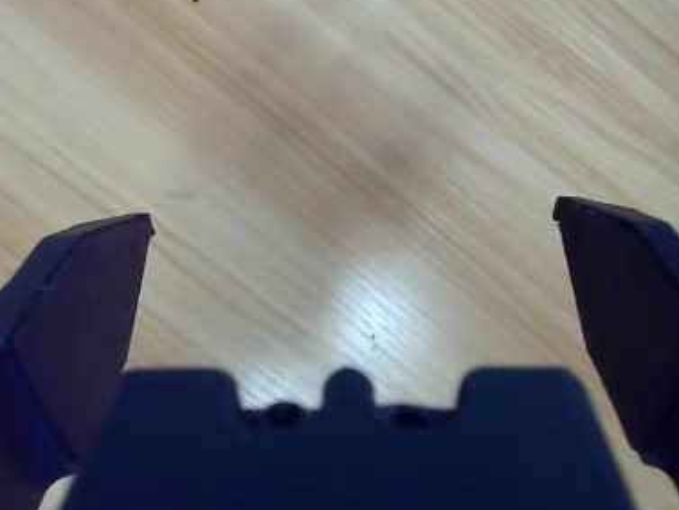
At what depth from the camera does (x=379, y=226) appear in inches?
10.28

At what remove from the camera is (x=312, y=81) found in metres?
0.255

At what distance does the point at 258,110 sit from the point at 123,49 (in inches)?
2.71

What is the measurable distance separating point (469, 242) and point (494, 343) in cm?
5.2

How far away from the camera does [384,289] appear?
0.263m

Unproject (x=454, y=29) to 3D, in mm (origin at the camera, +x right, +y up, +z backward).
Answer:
(56, 109, -256)

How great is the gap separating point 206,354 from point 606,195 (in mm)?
212

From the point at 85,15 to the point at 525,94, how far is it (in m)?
0.213

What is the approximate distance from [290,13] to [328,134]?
0.060 metres

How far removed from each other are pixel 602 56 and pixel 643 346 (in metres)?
0.220

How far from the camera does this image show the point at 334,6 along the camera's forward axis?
25.4cm

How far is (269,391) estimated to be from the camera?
0.865ft

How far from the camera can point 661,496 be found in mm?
271

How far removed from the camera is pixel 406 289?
0.263 metres

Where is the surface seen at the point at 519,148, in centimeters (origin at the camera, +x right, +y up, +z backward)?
(8.9, 5.2, -26.1)

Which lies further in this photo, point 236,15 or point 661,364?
point 236,15

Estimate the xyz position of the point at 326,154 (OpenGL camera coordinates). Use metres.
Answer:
(-0.006, 0.049, -0.258)

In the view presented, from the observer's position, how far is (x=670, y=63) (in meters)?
0.261

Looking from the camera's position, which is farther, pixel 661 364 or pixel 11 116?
pixel 11 116

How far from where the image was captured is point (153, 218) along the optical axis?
0.257 m

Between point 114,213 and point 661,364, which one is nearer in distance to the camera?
point 661,364
